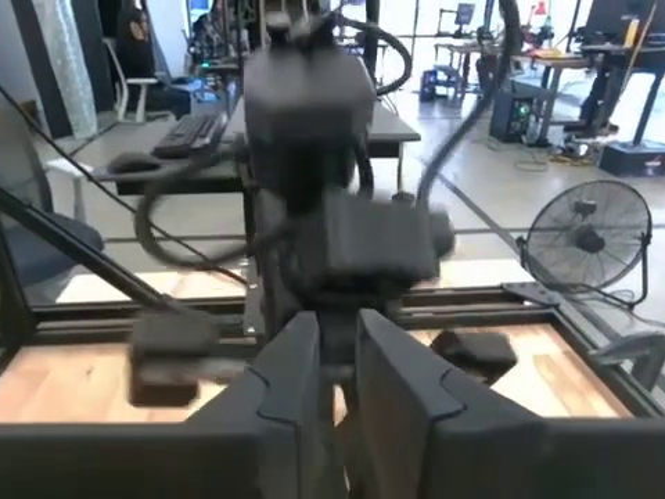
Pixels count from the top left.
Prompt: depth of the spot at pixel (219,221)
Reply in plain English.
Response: Roughly 2.98 m from the viewpoint.

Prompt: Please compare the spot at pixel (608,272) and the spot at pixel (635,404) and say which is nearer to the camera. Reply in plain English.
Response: Should be the spot at pixel (635,404).

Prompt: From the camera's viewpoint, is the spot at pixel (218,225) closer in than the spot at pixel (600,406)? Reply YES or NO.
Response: NO

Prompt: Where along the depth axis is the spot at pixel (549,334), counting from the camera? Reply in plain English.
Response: Roughly 0.63 m from the viewpoint.

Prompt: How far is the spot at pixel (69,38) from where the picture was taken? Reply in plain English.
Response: 4.26 m, roughly.

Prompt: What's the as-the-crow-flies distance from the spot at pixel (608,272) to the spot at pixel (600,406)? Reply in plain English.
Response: Around 2.00 m.

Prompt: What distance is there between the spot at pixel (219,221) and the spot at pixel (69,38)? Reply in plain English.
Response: About 2.96 m.

